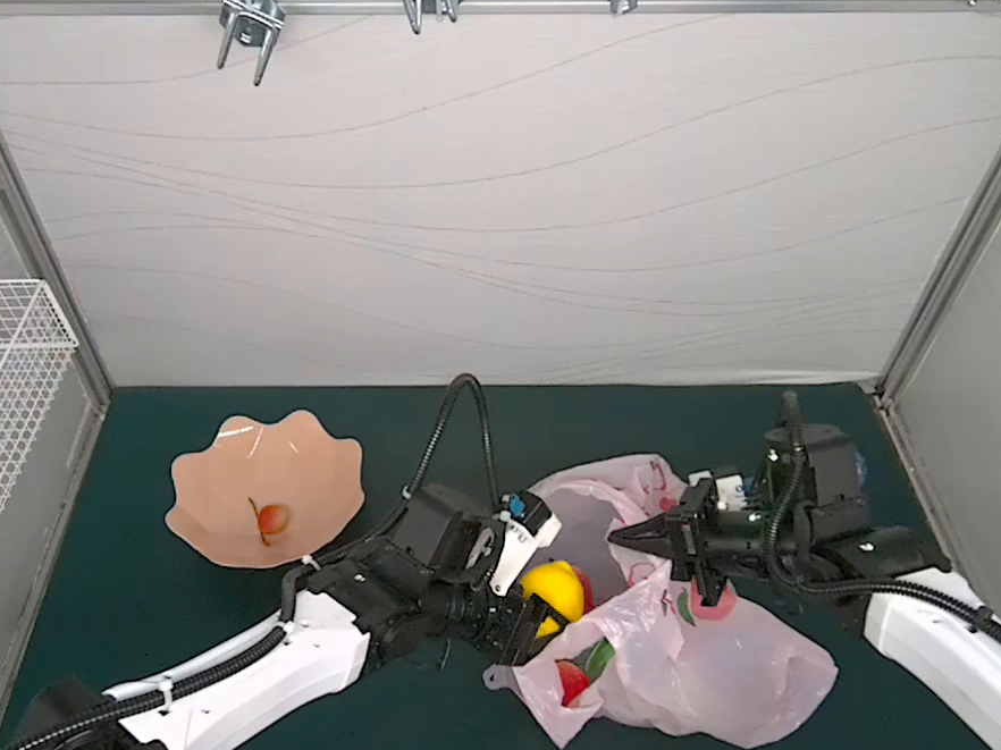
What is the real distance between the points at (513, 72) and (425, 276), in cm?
29.4
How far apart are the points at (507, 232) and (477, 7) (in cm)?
31.5
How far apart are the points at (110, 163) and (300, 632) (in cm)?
71.4
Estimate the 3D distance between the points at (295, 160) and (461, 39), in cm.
24.1
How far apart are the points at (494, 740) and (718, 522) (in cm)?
38.1
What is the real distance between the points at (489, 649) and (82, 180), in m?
0.75
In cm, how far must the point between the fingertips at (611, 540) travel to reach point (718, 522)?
11.3
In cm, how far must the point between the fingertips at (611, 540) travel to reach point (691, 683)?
14.9
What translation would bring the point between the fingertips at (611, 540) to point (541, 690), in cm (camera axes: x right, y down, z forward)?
-6.7, 14.4, -0.1
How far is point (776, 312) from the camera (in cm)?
119.1
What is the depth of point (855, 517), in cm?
65.2
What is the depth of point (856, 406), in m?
1.26
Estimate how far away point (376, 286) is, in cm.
113.4
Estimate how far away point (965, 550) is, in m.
1.12
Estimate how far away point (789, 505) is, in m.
0.66
